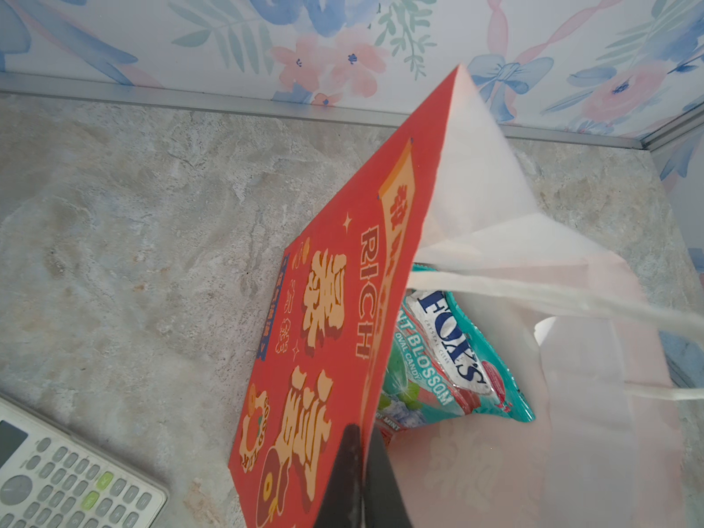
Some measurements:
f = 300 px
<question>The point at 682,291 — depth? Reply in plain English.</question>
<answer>It's 54.1cm away.</answer>
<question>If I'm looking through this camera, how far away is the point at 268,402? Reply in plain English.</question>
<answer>Approximately 18.6cm.</answer>
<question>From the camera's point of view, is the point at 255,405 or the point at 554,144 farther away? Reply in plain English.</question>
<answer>That's the point at 554,144.</answer>
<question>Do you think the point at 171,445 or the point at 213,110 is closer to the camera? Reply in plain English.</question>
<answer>The nearer one is the point at 171,445.</answer>
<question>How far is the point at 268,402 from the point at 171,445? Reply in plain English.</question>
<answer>Somewhere around 16.0cm.</answer>
